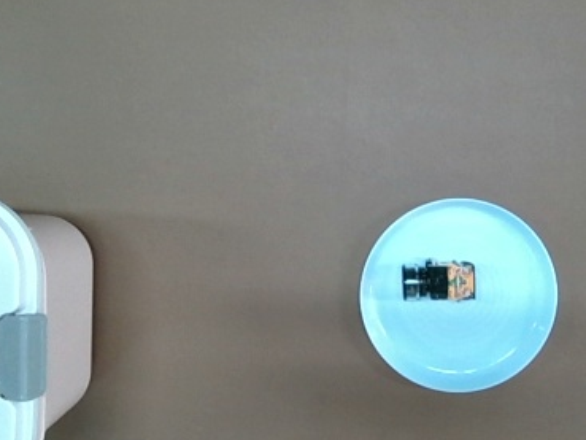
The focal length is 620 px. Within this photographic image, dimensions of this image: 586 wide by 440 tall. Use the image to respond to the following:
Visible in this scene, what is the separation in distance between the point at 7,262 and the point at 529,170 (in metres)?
0.448

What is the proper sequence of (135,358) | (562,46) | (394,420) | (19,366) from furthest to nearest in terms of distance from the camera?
(135,358) → (394,420) → (562,46) → (19,366)

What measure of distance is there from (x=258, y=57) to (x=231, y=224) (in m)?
0.162

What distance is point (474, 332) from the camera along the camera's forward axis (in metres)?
0.572

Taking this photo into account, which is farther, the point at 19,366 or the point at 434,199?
the point at 434,199

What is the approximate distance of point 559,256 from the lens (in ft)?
1.839

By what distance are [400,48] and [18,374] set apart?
422 millimetres

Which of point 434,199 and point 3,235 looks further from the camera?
point 434,199

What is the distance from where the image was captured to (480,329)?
1.873 ft

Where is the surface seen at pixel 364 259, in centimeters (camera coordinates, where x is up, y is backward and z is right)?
(-3.9, -59.3, 7.0)

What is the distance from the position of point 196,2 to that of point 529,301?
42.6 centimetres

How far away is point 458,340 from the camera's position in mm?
575

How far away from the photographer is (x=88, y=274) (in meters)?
0.616

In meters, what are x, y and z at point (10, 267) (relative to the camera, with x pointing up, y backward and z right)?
(-0.036, -0.485, -0.208)

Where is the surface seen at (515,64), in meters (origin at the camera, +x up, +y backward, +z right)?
(0.146, -0.558, 0.208)

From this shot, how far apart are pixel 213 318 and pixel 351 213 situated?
17.2 cm

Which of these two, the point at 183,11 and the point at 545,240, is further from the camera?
the point at 183,11

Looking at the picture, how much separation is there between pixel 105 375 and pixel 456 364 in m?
0.352

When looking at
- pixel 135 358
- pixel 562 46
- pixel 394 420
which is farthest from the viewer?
pixel 135 358

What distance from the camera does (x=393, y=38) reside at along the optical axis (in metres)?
0.576

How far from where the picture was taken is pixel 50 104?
636 millimetres

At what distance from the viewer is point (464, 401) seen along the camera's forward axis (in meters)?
0.584

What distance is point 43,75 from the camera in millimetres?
635
